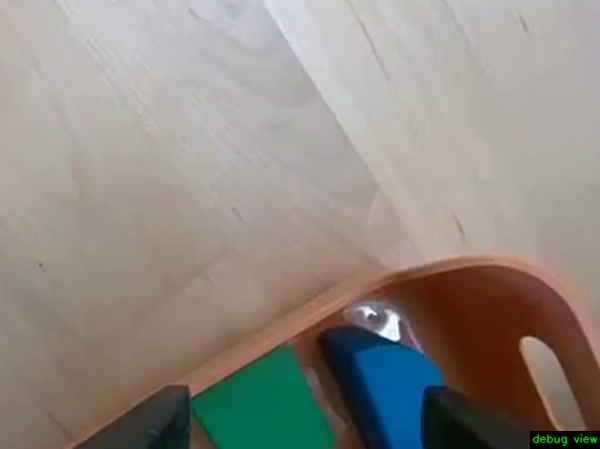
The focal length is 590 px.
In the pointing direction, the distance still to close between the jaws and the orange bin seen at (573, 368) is 3.0 cm.
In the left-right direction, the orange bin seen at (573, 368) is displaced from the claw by 6.7 cm to the right.
